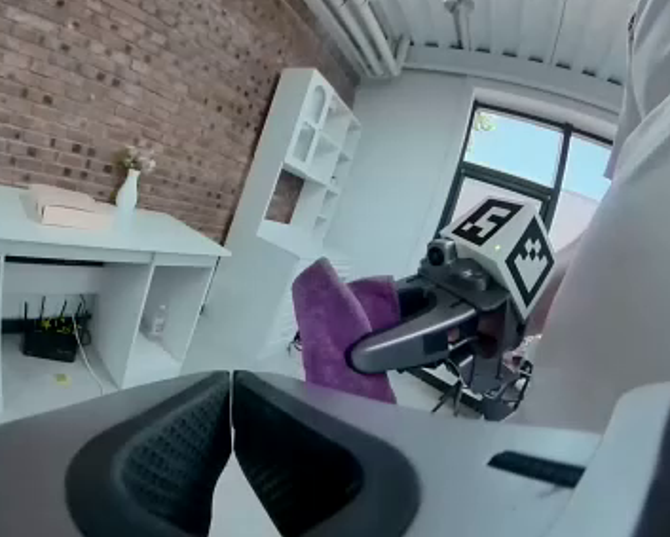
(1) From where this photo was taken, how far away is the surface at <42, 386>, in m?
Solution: around 0.788 metres
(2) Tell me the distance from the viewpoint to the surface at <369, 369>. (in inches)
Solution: around 9.2 inches
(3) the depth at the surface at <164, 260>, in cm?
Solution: around 92.4 centimetres
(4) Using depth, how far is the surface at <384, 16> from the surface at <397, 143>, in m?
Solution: around 1.221 metres
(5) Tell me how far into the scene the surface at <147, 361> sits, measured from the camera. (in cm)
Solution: around 124.2 centimetres
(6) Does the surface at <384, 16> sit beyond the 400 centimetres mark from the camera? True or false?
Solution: false
